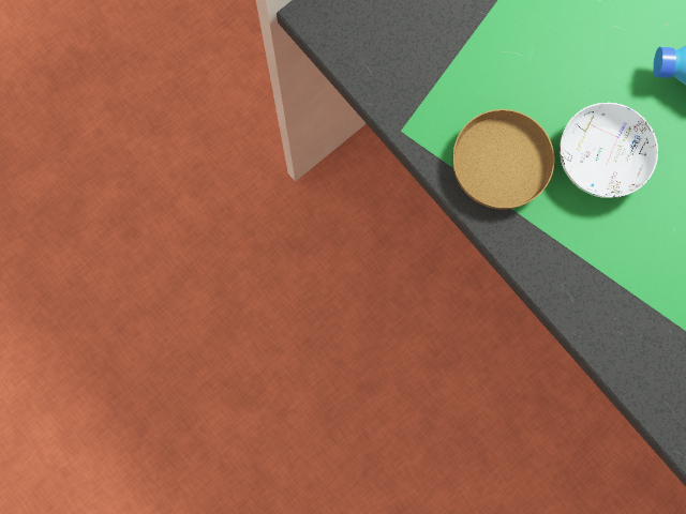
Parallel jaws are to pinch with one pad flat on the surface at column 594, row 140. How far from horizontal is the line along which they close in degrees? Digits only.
90
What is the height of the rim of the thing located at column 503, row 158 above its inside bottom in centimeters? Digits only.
1.7
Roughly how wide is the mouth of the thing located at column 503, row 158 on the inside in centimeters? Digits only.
9.9
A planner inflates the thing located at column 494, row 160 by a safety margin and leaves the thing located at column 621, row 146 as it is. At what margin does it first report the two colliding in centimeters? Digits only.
0.5
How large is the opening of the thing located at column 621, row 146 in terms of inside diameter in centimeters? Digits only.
9.4
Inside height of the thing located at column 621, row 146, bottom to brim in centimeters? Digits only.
2.6
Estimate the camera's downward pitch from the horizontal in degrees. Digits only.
81
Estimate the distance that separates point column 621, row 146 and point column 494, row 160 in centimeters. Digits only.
12.9
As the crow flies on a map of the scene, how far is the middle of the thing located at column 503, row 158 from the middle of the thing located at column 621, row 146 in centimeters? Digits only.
10.3
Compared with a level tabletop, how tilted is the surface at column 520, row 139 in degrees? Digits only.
0
